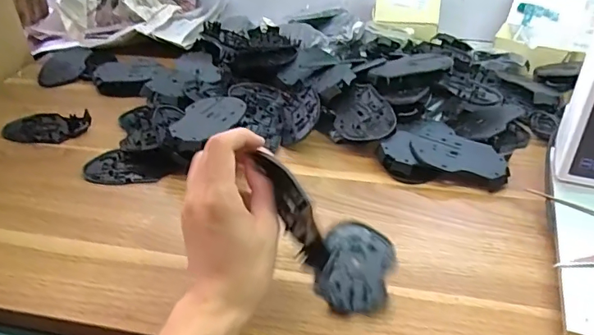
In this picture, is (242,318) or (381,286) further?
(381,286)

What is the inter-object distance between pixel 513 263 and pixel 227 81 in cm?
49.9

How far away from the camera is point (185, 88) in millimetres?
713

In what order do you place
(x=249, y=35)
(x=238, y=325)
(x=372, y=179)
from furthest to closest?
(x=249, y=35), (x=372, y=179), (x=238, y=325)

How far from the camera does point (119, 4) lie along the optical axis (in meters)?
0.974

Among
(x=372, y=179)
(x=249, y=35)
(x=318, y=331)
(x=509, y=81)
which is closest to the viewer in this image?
(x=318, y=331)

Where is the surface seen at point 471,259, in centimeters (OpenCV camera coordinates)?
(17.1, 9.0, 47.4)

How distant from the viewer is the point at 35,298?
1.447 feet

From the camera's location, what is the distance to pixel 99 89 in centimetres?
81.4

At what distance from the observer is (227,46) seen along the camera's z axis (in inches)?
34.13

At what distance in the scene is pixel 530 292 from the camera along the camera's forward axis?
43.5cm

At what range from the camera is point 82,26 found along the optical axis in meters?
0.926

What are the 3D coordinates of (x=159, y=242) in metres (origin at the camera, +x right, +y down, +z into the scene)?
(-0.142, 0.077, 0.497)

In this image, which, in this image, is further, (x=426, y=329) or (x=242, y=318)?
(x=426, y=329)

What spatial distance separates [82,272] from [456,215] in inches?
15.50

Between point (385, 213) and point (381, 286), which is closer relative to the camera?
point (381, 286)

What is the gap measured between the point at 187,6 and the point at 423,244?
776mm

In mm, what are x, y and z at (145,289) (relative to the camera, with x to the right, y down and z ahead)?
(-141, 113, 448)

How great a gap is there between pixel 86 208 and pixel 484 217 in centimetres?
44.0

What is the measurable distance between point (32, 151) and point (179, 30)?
1.245ft

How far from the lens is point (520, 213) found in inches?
20.79

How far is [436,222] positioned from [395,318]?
0.465 feet

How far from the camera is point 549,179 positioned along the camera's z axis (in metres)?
0.535
